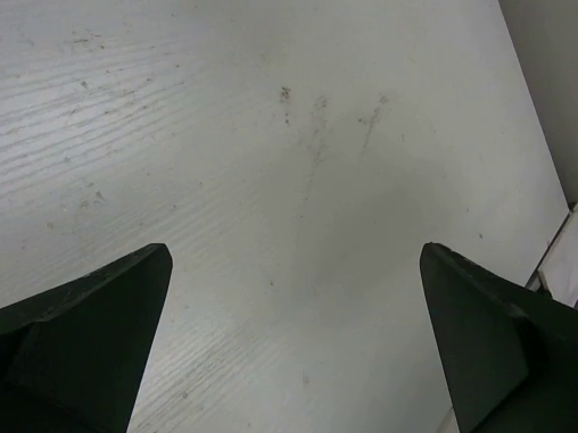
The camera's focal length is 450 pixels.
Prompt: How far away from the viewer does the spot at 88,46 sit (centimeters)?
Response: 20.3 centimeters

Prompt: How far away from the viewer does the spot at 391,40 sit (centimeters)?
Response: 35.6 centimeters

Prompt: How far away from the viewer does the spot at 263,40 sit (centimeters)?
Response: 26.9 centimeters

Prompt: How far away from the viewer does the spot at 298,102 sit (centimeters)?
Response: 28.2 centimeters

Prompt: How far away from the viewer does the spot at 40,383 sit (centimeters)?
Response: 8.2 centimeters

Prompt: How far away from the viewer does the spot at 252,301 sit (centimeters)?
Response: 24.2 centimeters

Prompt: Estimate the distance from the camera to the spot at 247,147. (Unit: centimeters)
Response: 25.2 centimeters

